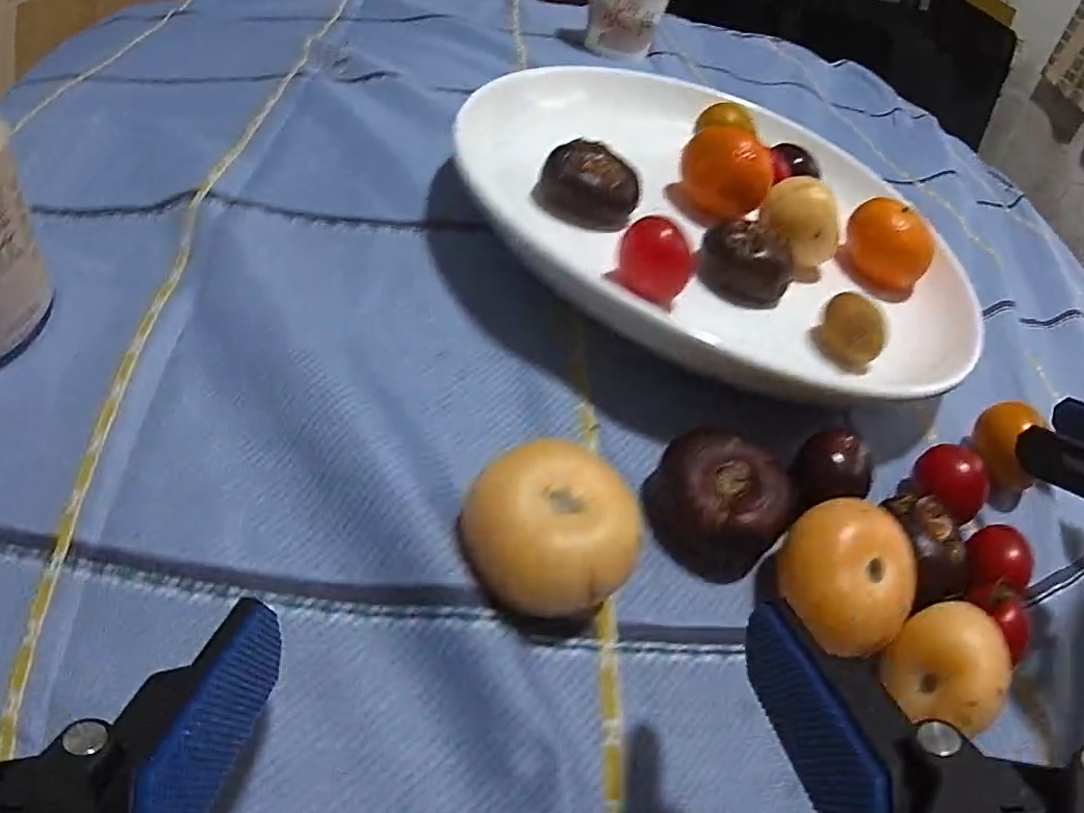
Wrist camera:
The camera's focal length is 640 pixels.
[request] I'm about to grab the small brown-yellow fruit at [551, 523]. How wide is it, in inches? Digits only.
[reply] 1.6
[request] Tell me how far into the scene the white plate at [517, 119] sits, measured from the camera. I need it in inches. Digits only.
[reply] 11.0
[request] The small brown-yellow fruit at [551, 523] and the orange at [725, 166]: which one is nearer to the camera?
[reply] small brown-yellow fruit
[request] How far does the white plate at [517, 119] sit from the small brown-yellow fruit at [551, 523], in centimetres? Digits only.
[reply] 21.9
